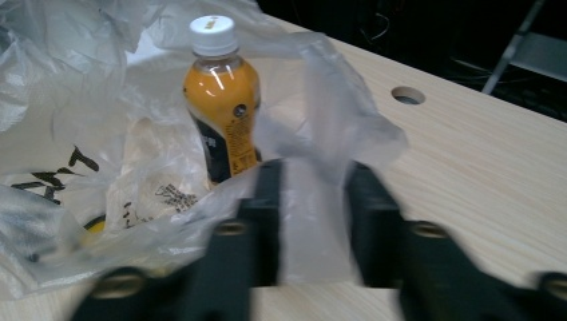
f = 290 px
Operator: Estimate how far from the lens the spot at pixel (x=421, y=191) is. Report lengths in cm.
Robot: Approx. 30.6 centimetres
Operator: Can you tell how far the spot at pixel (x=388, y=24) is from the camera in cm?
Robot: Approx. 165.2 centimetres
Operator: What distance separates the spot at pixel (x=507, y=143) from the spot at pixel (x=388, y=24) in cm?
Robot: Approx. 153.2 centimetres
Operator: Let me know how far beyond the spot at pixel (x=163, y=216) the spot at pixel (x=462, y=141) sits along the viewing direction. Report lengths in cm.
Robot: Approx. 9.0 centimetres
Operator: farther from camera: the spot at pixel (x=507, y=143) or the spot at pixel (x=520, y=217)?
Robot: The spot at pixel (x=507, y=143)
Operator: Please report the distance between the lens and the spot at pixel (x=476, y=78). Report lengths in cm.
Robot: Approx. 153.4 centimetres
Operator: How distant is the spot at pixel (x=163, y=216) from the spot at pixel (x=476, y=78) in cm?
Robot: Approx. 177.1 centimetres
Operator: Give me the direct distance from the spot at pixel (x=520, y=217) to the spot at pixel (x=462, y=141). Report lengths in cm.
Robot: Approx. 11.3 centimetres
